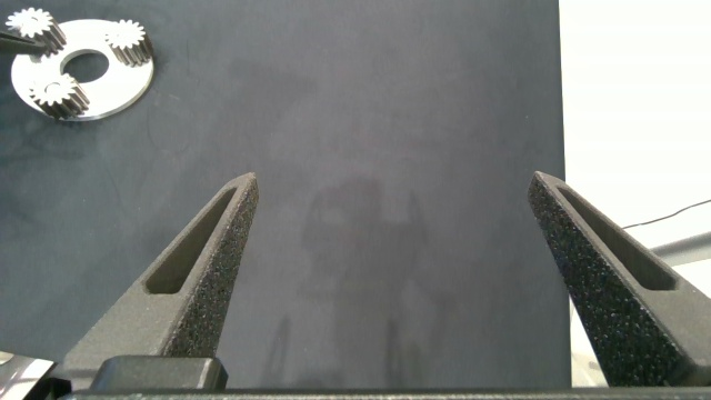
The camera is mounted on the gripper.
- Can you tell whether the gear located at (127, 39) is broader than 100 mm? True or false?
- False
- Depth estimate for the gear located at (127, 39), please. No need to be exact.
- 39 cm
